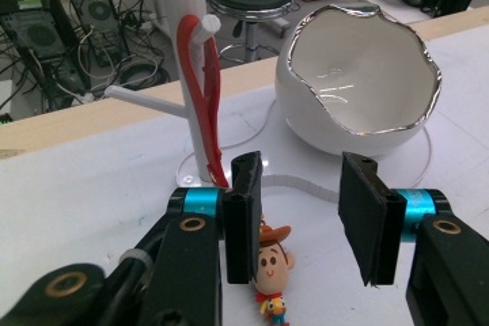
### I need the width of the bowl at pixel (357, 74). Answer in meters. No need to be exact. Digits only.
0.12

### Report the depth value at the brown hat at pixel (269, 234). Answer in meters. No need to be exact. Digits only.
0.20

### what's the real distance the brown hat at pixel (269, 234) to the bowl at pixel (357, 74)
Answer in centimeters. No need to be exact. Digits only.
19

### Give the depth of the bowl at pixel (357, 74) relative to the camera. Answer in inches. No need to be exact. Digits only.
12

